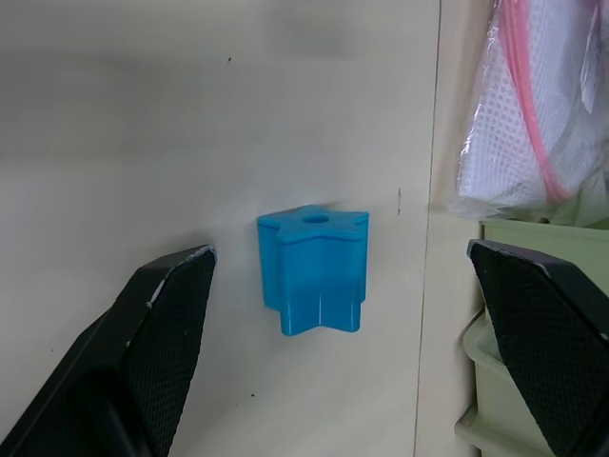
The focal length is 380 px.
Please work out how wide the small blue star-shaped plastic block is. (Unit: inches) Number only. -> 1.3
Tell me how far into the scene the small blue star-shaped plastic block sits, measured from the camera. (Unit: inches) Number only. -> 4.1
